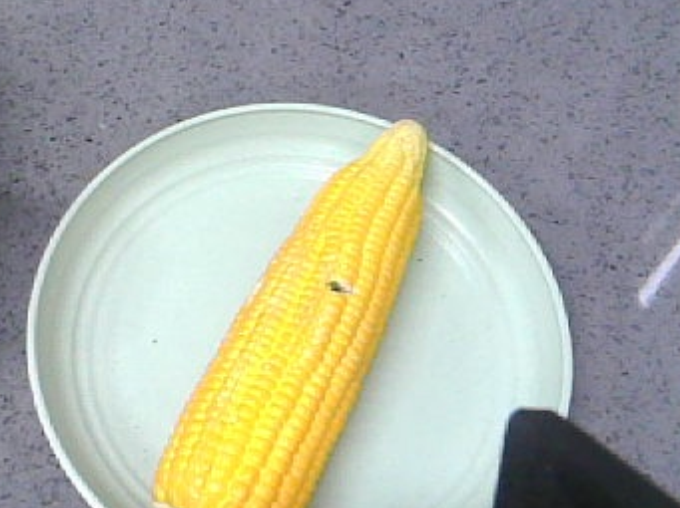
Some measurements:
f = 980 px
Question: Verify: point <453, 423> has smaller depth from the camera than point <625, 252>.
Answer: Yes.

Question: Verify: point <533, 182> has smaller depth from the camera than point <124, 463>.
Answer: No.

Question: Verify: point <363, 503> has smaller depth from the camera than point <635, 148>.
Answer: Yes.

